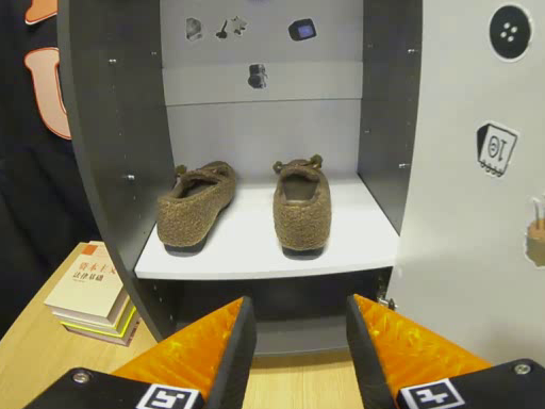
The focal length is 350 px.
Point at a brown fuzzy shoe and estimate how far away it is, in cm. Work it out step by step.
Location: (302, 211)
Edge pixels: (274, 205), (330, 205)
Span in pixels = 330 - 274 = 56 px
Physical span: about 7.1 cm
Distance from the camera = focal length * physical span / span in pixels = 350 * 7.1 / 56 = 44.4 cm
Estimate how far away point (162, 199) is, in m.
0.416
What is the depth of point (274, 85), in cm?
57.8
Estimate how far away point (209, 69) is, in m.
0.557
